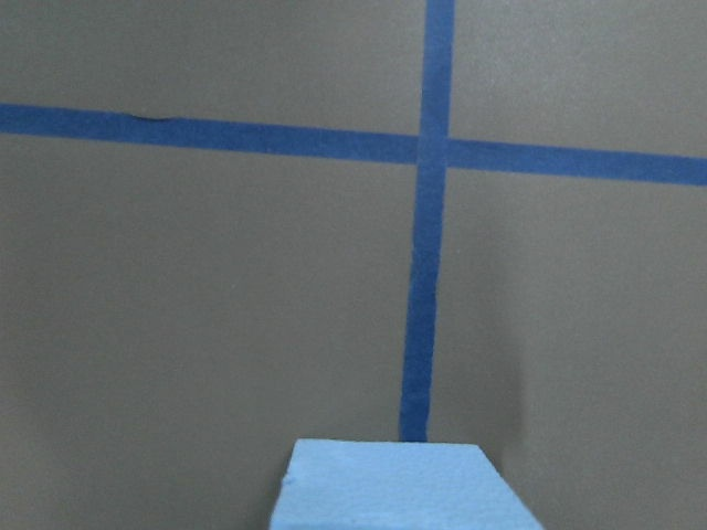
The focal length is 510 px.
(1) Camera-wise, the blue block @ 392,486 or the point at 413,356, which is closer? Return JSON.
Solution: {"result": "blue block @ 392,486"}
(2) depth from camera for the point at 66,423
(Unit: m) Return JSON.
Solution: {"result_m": 0.166}
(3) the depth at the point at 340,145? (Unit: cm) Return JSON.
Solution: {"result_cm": 16.9}
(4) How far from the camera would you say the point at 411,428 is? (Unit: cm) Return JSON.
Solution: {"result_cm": 16.8}
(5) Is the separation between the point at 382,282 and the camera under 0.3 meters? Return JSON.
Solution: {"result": true}
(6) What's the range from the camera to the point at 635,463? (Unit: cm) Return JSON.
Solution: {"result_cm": 17.0}
